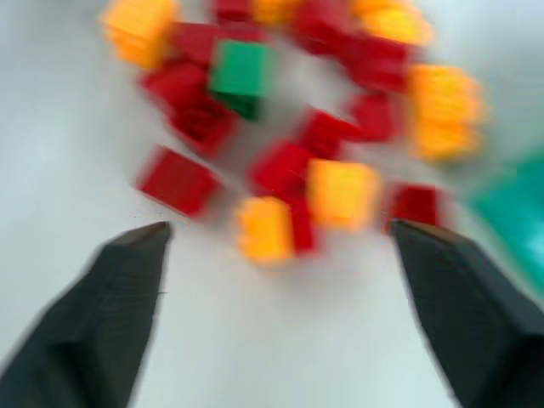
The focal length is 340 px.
[INFO] sensor-to-surface at x=132, y=27 distance (m): 0.190
[INFO] nearer of the surface at x=432, y=75 and the surface at x=249, y=238: surface at x=249, y=238
[INFO] distance from camera to the surface at x=277, y=225 (m): 0.177
